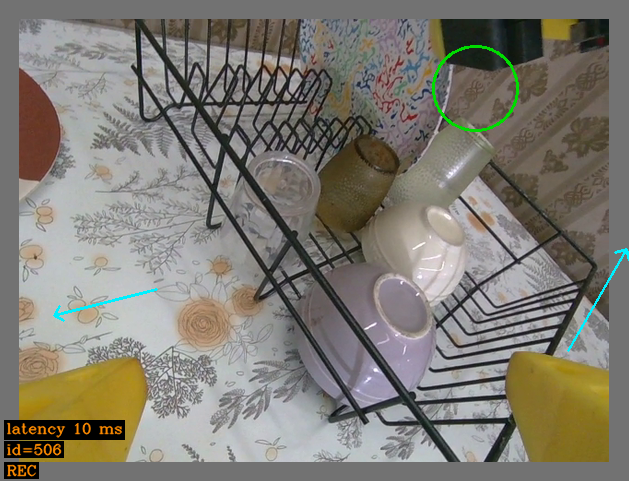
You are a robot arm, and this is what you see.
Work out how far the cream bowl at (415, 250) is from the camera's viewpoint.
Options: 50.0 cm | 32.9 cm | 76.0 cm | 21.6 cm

32.9 cm

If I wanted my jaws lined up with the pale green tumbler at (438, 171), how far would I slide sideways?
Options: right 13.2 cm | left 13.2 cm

right 13.2 cm

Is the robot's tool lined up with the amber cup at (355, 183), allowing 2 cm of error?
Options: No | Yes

No

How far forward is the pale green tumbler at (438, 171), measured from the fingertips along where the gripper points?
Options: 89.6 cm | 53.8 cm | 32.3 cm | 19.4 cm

32.3 cm

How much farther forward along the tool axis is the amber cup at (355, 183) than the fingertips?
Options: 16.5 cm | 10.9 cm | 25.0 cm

25.0 cm

